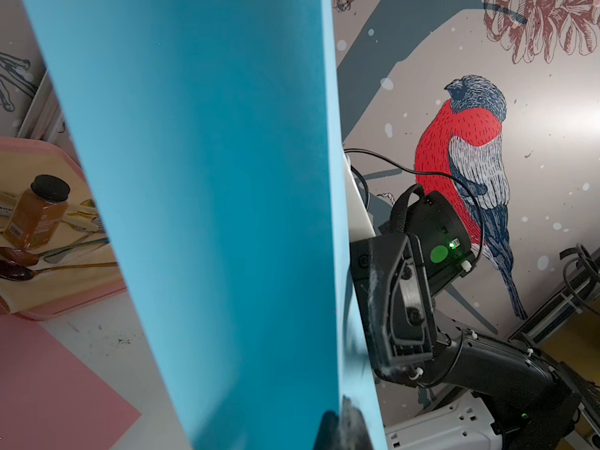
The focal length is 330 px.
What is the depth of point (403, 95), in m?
0.610
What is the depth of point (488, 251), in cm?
66.0
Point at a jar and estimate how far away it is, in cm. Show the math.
Pixel: (42, 202)
Edge pixels: (18, 248), (57, 177)
Span in the image = √((57 − 18)² + (248 − 177)²) = 81 px
Real span ≈ 11.4 cm
Depth = focal length × real span ÷ span in the image = 330 × 11.4 ÷ 81 = 46.4 cm
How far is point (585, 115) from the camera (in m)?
0.582
